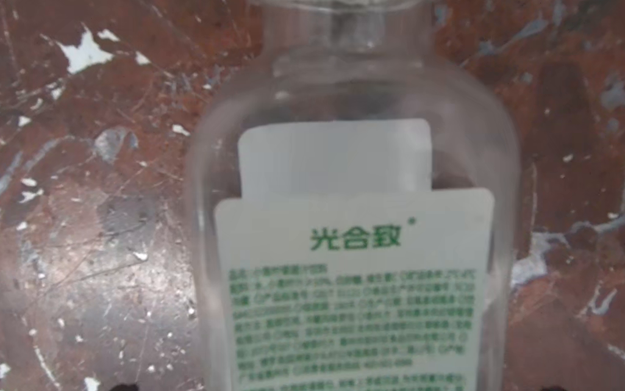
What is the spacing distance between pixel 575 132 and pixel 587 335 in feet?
0.212

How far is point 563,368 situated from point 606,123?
0.253 feet

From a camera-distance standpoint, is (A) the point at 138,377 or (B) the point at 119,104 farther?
(A) the point at 138,377

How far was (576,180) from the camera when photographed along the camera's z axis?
0.385ft

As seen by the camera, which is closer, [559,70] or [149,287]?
[559,70]

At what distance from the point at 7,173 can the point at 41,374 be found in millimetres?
62

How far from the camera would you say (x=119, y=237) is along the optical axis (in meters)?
0.125

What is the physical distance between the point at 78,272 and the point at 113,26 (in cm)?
6.8

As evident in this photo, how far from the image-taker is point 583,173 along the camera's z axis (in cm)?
11.7

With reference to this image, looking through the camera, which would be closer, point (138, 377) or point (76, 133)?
point (76, 133)

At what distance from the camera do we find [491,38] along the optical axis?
0.347ft

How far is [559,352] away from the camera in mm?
135

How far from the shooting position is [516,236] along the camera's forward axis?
0.123m

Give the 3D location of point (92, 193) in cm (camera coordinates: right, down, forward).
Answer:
(-6.2, -0.1, 12.1)

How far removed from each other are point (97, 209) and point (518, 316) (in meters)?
0.132

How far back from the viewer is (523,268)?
0.126 m

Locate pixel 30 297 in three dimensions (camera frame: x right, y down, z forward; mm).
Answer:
(-85, 28, 131)

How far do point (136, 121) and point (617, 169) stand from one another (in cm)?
13.8

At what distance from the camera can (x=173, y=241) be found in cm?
12.5

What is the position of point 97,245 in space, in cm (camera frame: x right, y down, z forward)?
(-6.3, 1.3, 12.5)

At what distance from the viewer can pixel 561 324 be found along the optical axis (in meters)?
0.132
